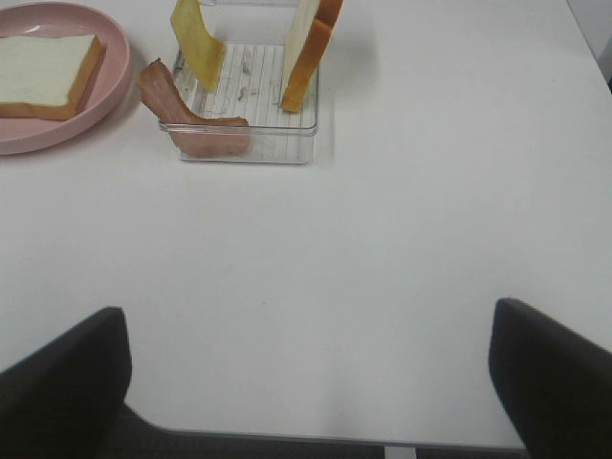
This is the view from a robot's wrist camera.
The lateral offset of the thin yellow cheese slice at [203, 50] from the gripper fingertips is 3.7 inches to the left.
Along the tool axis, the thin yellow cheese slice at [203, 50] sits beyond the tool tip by 15.9 inches.
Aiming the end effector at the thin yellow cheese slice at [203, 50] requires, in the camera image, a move up.
